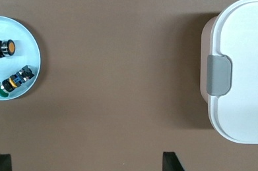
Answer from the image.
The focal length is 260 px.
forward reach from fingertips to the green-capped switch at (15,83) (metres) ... 0.372
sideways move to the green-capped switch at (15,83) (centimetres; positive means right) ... -18.0
